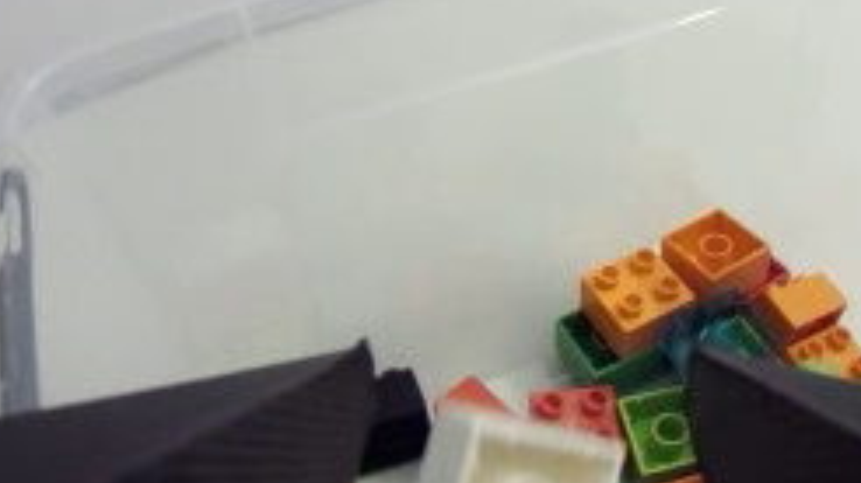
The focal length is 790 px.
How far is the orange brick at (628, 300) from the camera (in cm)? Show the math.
Actual size ≈ 3.5 cm
Opposite edges: (595, 331), (665, 267)
Apparent size = √((665 − 595)² + (331 − 267)²) = 95 px
Depth = focal length × actual size / apparent size = 790 × 3.5 / 95 = 29.1 cm
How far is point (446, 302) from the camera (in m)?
0.277
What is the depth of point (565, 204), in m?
0.275
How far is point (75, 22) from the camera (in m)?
0.419
